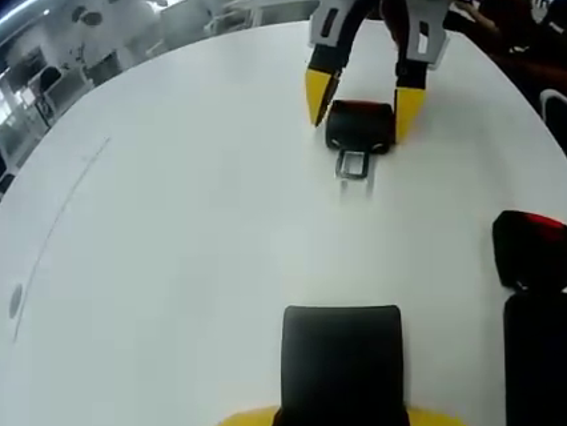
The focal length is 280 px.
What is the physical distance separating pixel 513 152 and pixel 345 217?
0.177 meters

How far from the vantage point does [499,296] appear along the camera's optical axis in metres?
0.120

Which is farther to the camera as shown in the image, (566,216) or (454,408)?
(566,216)

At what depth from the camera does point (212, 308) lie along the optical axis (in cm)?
15.0

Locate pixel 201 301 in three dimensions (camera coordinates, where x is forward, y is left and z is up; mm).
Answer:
(154, 49, -49)

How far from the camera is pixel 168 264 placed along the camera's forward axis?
0.576 ft

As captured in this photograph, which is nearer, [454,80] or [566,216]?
[566,216]

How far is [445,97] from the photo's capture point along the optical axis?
9.80 inches

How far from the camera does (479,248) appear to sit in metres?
0.141

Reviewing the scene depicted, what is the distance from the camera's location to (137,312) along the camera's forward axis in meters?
0.159

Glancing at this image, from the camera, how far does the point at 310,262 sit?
156 millimetres

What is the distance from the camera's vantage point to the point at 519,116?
0.742 ft

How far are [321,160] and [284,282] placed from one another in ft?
0.322

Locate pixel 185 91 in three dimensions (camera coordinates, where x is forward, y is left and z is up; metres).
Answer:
(0.349, 0.139, 0.172)

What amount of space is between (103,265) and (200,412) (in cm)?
14.0

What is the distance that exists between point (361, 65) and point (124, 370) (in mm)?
379

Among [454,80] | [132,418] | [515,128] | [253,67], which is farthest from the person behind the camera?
[253,67]

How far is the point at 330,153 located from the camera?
20.8 centimetres

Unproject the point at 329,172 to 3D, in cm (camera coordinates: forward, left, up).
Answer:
(19.6, -3.1, 2.9)

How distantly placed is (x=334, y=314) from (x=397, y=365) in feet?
0.101

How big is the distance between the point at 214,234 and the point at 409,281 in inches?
4.84

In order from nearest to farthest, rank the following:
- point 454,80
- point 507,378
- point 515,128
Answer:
point 507,378 → point 515,128 → point 454,80

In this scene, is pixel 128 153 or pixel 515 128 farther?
pixel 128 153
